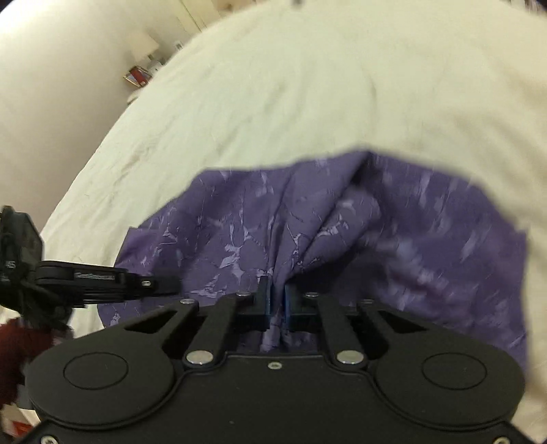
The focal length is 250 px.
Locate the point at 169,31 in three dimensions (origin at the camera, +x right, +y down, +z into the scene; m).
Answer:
(-0.724, -1.257, 1.194)

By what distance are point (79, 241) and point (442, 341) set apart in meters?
0.52

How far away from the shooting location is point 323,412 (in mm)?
39

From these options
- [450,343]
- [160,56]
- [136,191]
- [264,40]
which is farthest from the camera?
[160,56]

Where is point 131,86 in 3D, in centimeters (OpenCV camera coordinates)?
(-103.5, -95.2, 137.0)

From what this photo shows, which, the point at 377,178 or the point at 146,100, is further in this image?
the point at 146,100

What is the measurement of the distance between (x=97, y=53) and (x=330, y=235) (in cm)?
185.2

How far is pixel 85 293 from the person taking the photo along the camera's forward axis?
161 mm

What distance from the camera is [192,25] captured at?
113.3 cm

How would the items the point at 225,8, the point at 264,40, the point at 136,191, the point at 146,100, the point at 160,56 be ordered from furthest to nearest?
the point at 160,56 → the point at 225,8 → the point at 146,100 → the point at 264,40 → the point at 136,191

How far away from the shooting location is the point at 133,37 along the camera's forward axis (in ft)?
3.64

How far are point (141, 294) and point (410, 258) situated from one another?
0.19 m

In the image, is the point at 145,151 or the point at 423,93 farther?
the point at 145,151

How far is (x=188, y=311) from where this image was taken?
79 mm

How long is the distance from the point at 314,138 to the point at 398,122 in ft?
0.28

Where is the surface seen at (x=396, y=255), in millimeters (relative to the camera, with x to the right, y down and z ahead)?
(69, 19, 139)

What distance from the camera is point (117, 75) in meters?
1.22

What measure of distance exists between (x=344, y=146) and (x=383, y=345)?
0.626 feet

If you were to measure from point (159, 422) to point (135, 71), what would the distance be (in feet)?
5.91

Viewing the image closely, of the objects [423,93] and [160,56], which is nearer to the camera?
[423,93]

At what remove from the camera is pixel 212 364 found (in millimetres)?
53

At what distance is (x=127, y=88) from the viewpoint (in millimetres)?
1333

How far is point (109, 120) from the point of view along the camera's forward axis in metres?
1.28
